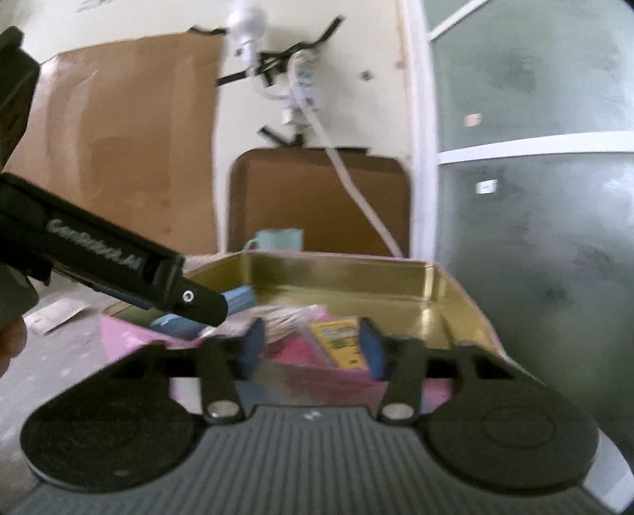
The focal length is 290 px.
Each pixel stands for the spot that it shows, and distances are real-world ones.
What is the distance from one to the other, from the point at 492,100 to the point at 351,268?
35.0cm

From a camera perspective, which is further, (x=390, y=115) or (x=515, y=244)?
(x=390, y=115)

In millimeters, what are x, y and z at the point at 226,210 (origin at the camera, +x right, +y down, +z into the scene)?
(-157, -81, 540)

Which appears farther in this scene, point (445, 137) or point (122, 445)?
point (445, 137)

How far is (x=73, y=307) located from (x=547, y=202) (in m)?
0.658

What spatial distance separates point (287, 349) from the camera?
21.5cm

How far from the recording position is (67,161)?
442 millimetres

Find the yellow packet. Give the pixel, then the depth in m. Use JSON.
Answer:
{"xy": [337, 341], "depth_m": 0.218}

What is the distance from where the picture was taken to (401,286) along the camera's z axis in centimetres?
42.5

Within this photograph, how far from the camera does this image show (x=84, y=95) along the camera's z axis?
1.348ft

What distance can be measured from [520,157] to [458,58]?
238 mm

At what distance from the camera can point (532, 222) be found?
30.2 centimetres

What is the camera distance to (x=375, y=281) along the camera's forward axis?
43.6 cm

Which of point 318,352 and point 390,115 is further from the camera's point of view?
point 390,115

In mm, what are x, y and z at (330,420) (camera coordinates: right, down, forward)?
(4, 34, 53)

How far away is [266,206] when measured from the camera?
20.86 inches

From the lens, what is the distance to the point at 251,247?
51.4 cm

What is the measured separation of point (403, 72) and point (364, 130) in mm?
184
